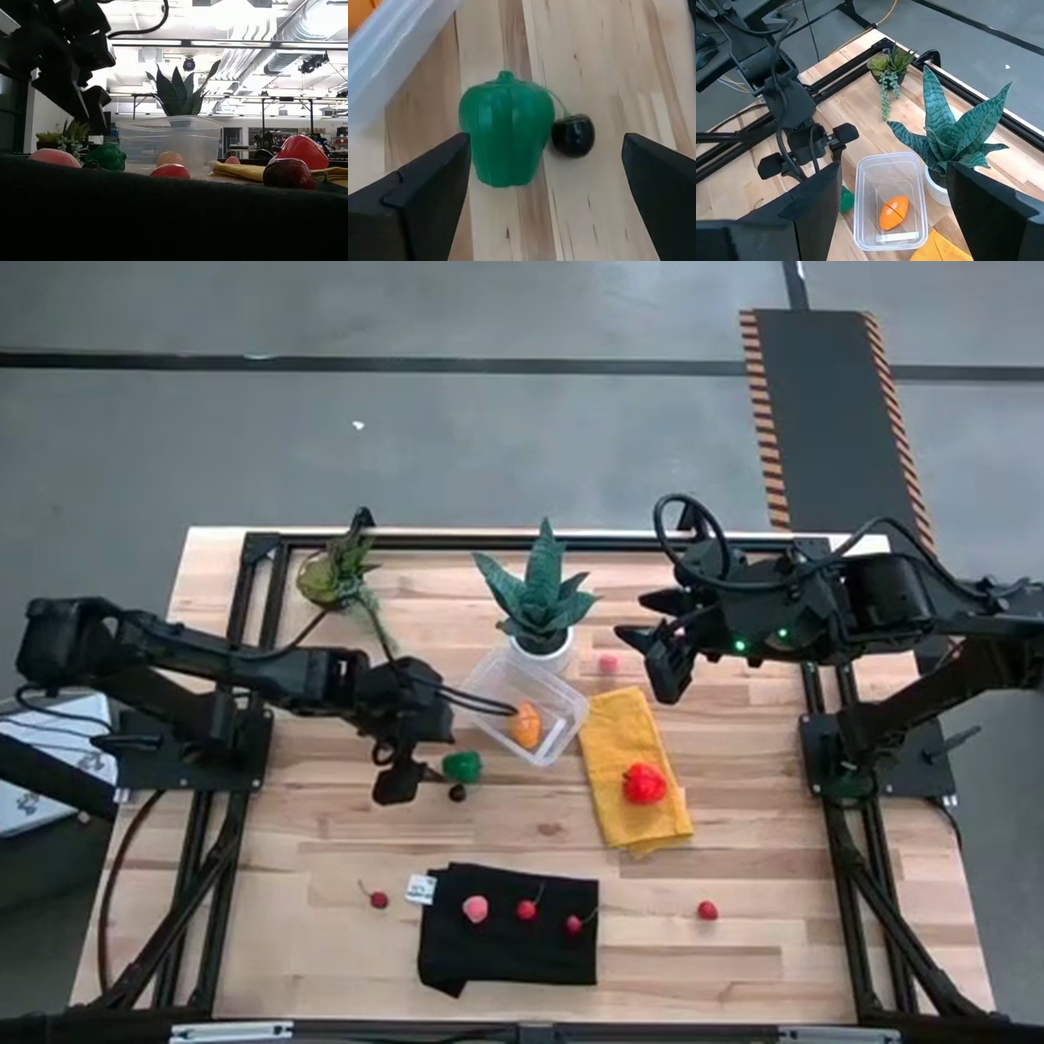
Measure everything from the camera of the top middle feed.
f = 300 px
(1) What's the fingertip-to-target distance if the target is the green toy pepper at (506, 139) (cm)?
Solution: 3.7
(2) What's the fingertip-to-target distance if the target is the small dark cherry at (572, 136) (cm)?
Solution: 5.9
